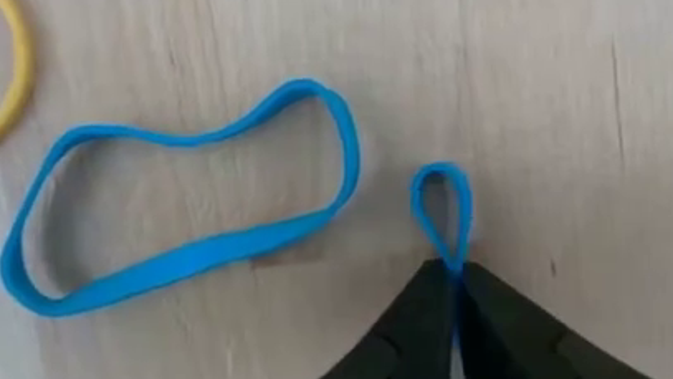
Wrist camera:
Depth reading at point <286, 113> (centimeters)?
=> 9.9
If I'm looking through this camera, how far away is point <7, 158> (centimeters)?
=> 10.5
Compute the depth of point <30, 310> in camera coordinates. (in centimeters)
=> 10.4
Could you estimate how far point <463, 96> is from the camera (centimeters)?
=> 9.6
